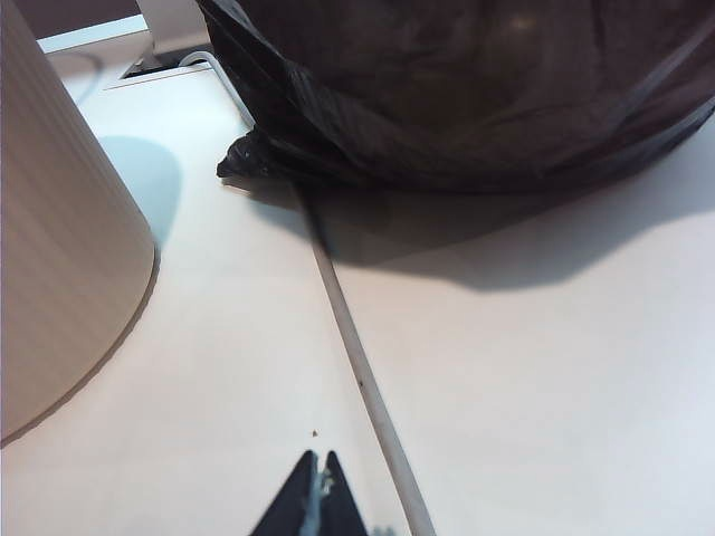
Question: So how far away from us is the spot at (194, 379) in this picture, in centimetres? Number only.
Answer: 22.9

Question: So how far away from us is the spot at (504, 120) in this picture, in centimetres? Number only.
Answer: 17.0

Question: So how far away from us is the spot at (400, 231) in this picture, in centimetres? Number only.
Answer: 26.4

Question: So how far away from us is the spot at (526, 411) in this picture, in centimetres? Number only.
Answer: 18.1

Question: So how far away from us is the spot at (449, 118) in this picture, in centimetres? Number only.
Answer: 17.5

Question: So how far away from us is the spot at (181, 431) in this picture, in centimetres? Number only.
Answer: 21.1

